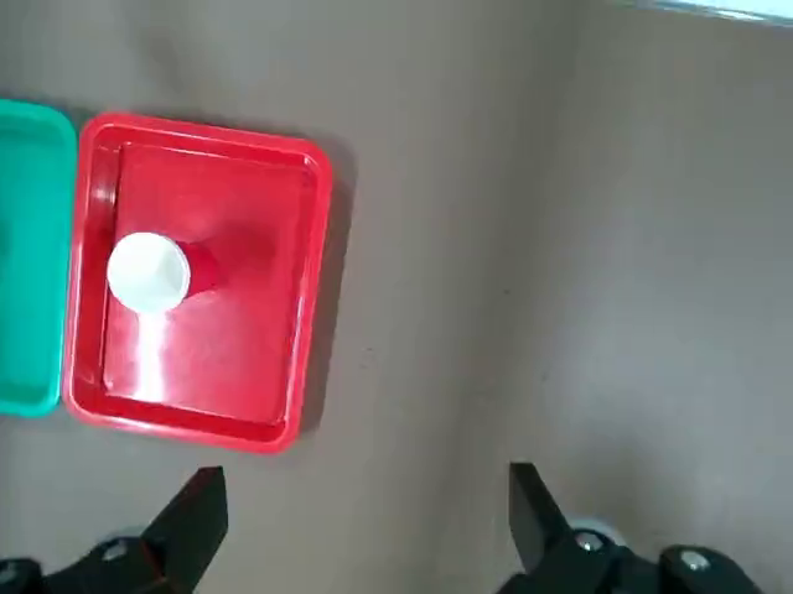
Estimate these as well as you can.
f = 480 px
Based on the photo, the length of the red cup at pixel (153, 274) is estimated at 4.2 inches.
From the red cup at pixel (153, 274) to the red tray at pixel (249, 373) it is 6.5 inches.
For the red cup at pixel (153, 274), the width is 2.6 inches.
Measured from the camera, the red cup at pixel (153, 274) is 16.5 inches away.
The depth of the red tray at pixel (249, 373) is 21.2 inches.
